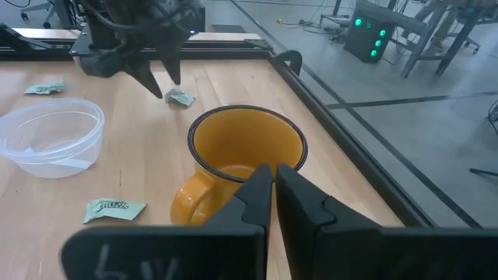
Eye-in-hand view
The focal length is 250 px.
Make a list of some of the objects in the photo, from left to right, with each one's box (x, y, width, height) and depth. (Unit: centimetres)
clear plastic container: [0, 98, 104, 80]; 32.6 cm
green candy wrapper: [24, 81, 43, 14]; 43.5 cm
green candy wrapper: [82, 198, 64, 26]; 26.1 cm
yellow enamel mug: [170, 105, 137, 120]; 28.5 cm
black computer tower: [344, 10, 51, 53]; 318.2 cm

